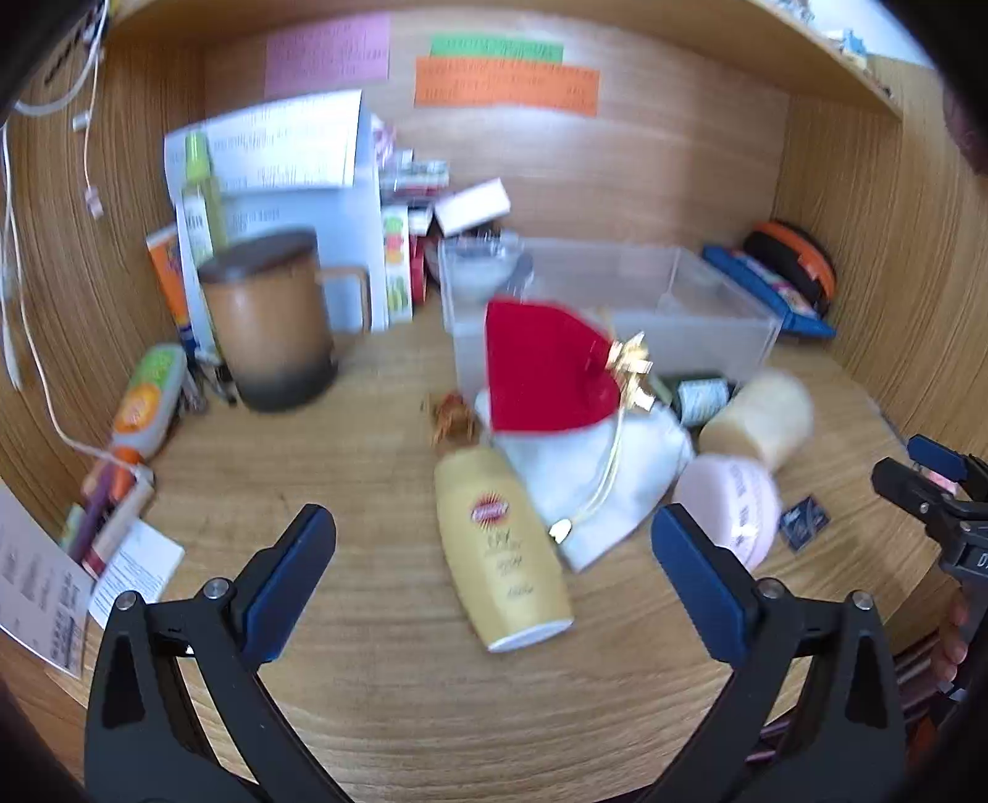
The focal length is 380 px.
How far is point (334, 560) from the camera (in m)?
0.17
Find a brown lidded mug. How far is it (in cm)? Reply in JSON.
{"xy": [269, 315], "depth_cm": 20.0}
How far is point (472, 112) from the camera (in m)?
0.33
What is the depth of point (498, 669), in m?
0.13
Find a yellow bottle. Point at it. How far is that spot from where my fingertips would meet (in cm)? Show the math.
Where the fingertips would meet: pixel (492, 499), depth: about 13.1 cm
Yellow bottle: pixel (504, 556), depth: about 14.8 cm
Ahead = object depth - fingertip depth = 14.8 - 13.1 = 1.7 cm
Right of the fingertips: about 0.5 cm
Down from the fingertips: about 3.0 cm
Straight-line distance = sqrt(ahead^2 + right^2 + down^2) = sqrt(1.7^2 + 0.5^2 + 3.0^2) = 3.5 cm
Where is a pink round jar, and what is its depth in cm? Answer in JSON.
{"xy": [729, 504], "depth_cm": 13.1}
